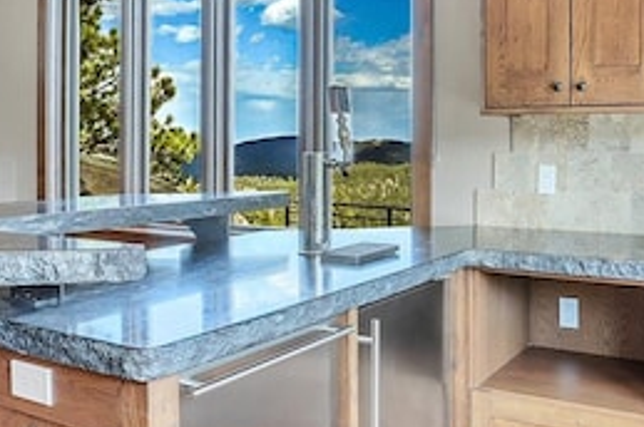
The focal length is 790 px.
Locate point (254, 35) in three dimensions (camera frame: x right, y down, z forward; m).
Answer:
(-0.34, -0.90, 3.92)

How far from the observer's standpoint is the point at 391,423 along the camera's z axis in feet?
7.05

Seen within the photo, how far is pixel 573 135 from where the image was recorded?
114 inches

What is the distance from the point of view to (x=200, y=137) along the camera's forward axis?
163 inches

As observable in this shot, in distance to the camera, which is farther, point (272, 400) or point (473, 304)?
point (473, 304)

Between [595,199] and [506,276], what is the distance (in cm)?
48

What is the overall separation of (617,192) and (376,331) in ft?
4.29

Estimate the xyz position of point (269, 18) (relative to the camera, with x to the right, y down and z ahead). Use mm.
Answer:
(-260, -972, 3859)

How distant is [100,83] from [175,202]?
2.47m

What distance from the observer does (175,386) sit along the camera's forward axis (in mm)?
1371

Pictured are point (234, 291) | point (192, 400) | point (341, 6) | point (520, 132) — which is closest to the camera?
point (192, 400)

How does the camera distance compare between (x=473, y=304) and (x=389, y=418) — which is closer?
(x=389, y=418)

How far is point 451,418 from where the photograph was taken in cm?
251

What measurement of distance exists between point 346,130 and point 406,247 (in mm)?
444

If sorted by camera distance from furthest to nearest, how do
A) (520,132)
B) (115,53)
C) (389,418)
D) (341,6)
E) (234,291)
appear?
(115,53), (341,6), (520,132), (389,418), (234,291)

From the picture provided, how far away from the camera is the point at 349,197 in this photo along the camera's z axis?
3670mm

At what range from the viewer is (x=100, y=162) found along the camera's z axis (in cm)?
465

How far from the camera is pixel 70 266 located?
1393 millimetres

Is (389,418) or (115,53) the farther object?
(115,53)

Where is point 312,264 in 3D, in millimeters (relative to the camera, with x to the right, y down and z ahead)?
(-27, 132, 2122)

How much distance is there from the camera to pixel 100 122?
4.61m

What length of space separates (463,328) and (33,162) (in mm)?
3206

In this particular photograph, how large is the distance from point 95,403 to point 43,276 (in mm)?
236
